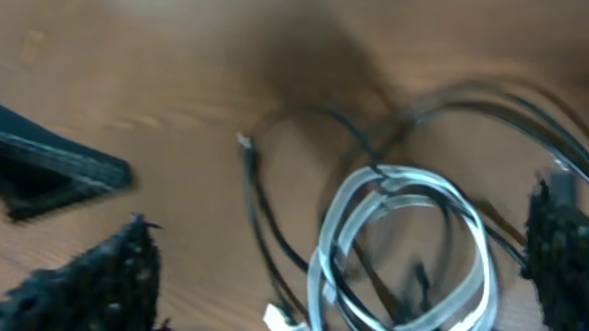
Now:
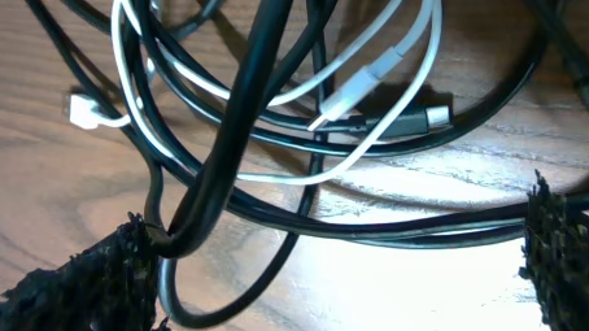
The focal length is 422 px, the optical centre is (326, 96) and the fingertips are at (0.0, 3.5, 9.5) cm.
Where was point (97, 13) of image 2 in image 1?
[299, 258]
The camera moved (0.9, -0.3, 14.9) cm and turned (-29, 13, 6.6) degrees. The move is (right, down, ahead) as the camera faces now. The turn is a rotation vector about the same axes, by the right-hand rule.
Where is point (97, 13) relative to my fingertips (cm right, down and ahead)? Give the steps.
Same point in image 1: (299, 258)
Lens distortion: small
Without the rotation = (299, 258) rotated by (29, -13, -6.6) degrees = (209, 46)
Disparity in x = 209 - 97 = 112 px
Pixels from centre = 209 - 326 = -117 px
Depth = (focal length · move right - pixels from centre · move ahead) / disparity = (422 · 0.9 - (-117) · 14.9) / 112 = (379.8 - (-1743.3)) / 112 = 2123.1 / 112 = 19.0 cm
Right of the camera = (x - centre x) · depth / focal length = (97 - 326) · 19.0 / 422 = -10.3 cm
Down from the camera = (y - centre y) · depth / focal length = (13 - 96) · 19.0 / 422 = -3.7 cm
Offset = (right, down, depth) - fingertips = (-10.3, -3.7, 19.0) - (0.0, 3.5, 9.5) = (-10.3, -7.2, 9.5) cm
If I closed now, would that point be between the fingertips? no
